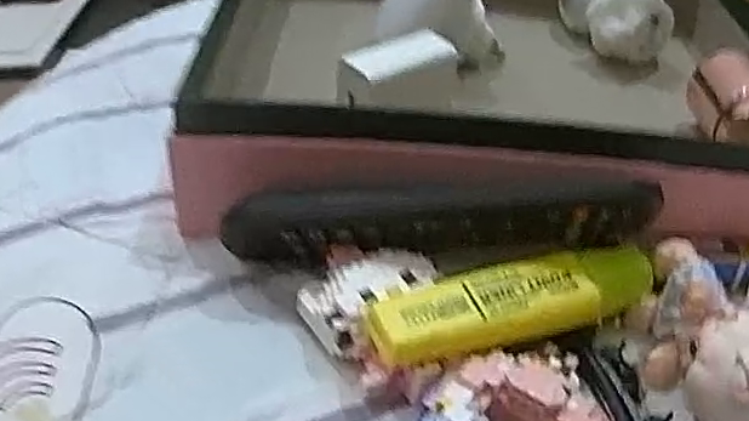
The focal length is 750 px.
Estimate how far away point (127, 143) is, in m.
0.311
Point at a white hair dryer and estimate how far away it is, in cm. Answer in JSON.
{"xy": [428, 17], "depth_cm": 34.5}
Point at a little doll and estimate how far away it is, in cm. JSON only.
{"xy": [707, 278], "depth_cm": 23.6}
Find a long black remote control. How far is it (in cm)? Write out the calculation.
Location: (440, 217)
Opposite edges: (219, 231), (661, 207)
Size in the image = √((661 - 219)² + (231 - 207)²) = 443 px
Actual size ≈ 15.2 cm
Distance from the camera = focal length · actual size / size in the image = 750 · 15.2 / 443 = 25.7 cm
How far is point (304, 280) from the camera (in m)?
0.266
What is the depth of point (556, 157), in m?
0.259
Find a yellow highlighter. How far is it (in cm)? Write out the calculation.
Location: (507, 302)
Opposite edges: (497, 264), (515, 346)
Size in the image = √((515 - 497)² + (346 - 264)²) = 84 px
Actual size ≈ 2.7 cm
Distance from the camera = focal length · actual size / size in the image = 750 · 2.7 / 84 = 24.1 cm
